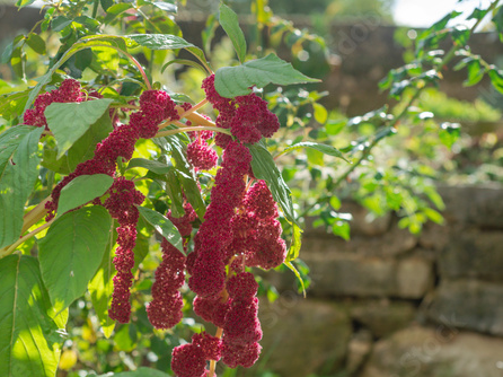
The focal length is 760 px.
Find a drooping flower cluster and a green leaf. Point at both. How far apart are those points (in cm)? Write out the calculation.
Drooping flower cluster: pixel (107, 165), depth ~ 63.6 cm
Green leaf: pixel (5, 342), depth ~ 62.6 cm
Offset in the image plane ~ 16.8 cm
Depth offset = 63.6 - 62.6 = 1.0 cm
Total distance = sqrt(offset in the image plane**2 + depth offset**2) = sqrt(16.8**2 + 1.0**2) = 16.8 cm
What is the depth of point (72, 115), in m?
0.588
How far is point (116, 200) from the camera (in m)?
0.639
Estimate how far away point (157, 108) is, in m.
0.644
